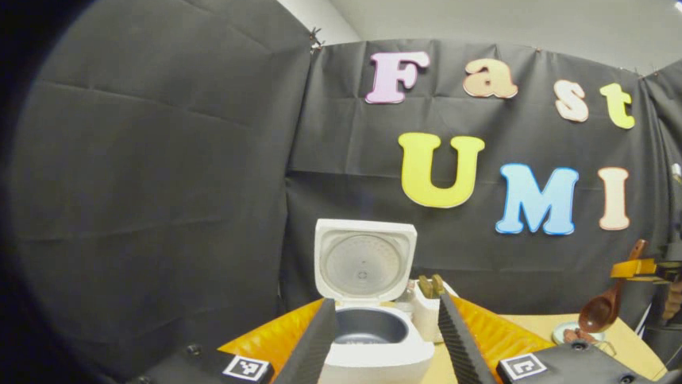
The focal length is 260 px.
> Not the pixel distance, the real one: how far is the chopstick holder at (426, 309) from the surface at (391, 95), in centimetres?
103.5
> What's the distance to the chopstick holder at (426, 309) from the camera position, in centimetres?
63.3
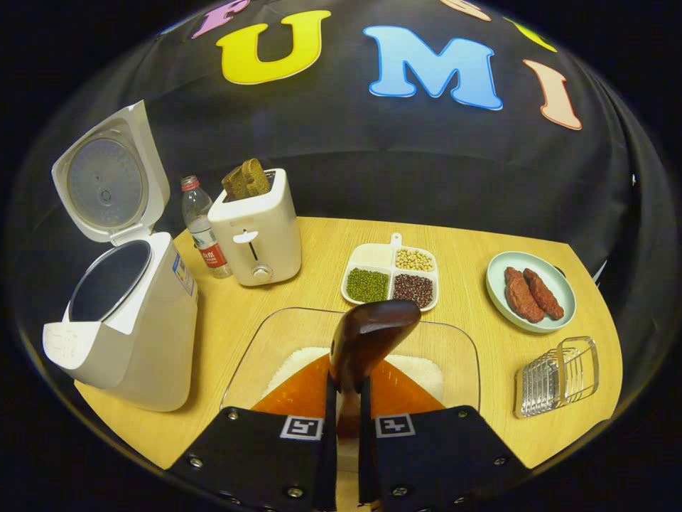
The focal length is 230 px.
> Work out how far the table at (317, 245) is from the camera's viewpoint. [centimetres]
46.4
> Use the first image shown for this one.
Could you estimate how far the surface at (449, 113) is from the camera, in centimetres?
99.3
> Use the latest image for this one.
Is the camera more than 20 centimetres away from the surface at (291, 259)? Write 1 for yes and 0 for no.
1
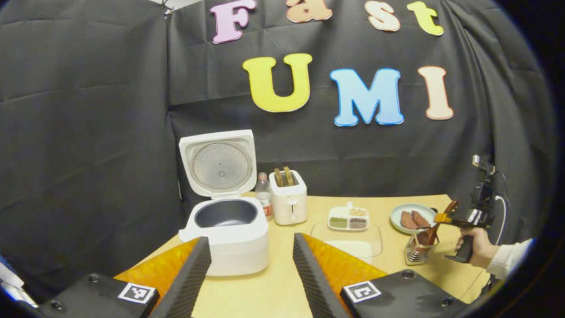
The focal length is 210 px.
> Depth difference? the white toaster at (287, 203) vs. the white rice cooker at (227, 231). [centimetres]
28.6
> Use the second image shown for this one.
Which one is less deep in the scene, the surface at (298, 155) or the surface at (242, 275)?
surface at (242, 275)
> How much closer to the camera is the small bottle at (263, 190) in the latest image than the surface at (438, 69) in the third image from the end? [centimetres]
21.0
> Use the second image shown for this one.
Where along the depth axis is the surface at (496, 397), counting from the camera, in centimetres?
17.8
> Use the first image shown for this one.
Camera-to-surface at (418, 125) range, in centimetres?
104.3
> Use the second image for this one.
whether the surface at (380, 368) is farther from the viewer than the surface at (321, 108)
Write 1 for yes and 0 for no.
0
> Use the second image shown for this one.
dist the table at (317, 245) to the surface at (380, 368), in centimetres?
37.2
